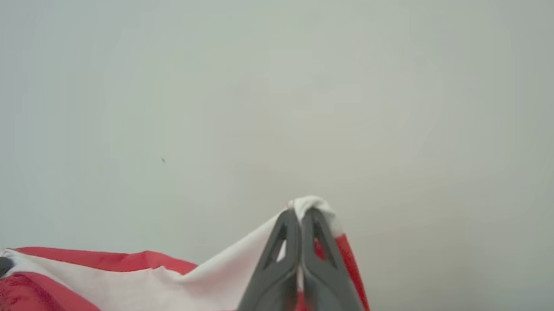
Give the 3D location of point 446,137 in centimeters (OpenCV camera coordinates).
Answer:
(18.5, -2.2, 34.5)

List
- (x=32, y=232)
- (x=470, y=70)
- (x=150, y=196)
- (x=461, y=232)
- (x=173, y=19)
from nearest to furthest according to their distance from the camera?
1. (x=470, y=70)
2. (x=461, y=232)
3. (x=173, y=19)
4. (x=150, y=196)
5. (x=32, y=232)

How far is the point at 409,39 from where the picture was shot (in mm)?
332

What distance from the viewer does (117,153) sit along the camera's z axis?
51.6 cm

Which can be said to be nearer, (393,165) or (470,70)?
(470,70)

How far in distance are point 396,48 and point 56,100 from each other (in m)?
0.48

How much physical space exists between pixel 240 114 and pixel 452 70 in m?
0.24

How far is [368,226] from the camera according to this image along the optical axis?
0.41 meters

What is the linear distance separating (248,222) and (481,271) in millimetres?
325

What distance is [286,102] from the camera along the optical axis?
0.40m

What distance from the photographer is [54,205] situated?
2.001ft

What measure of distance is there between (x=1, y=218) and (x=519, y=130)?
0.90 metres

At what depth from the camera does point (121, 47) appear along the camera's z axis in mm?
454

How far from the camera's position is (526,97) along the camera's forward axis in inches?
12.09

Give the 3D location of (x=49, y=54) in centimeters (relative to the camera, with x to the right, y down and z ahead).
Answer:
(-31.2, -13.7, 50.1)

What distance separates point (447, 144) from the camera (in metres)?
0.35

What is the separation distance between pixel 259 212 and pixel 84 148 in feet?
0.97

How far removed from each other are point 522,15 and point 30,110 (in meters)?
0.66

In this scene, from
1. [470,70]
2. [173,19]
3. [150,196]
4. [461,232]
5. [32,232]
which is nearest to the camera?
[470,70]

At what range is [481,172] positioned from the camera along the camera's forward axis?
0.34 m

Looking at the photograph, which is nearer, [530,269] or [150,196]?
[530,269]

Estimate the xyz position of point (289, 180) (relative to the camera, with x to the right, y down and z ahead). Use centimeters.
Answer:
(1.8, 3.3, 42.9)
